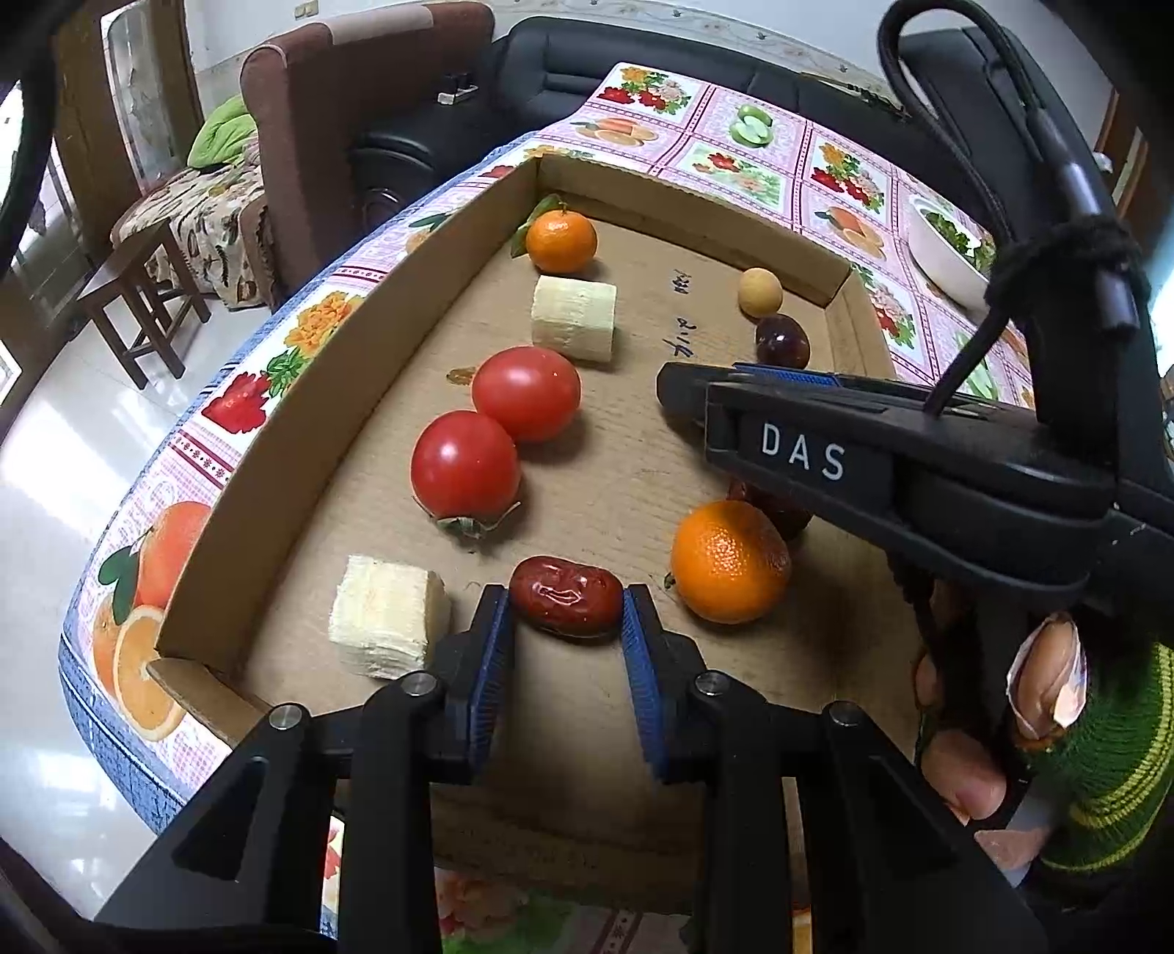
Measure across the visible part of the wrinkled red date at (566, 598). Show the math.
Actual span ≈ 2.1 cm
Endpoints: (557, 638), (575, 562)
Span in the image = √((575 - 557)² + (638 - 562)²) = 78 px
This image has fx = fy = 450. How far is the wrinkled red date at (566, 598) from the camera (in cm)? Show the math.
Depth = focal length × actual span / span in the image = 450 × 2.1 / 78 = 12.1 cm
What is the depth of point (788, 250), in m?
0.215
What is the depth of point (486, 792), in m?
0.101
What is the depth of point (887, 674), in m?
0.109
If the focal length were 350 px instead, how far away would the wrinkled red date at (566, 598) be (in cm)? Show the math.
Depth = focal length × actual span / span in the image = 350 × 2.1 / 78 = 9.4 cm
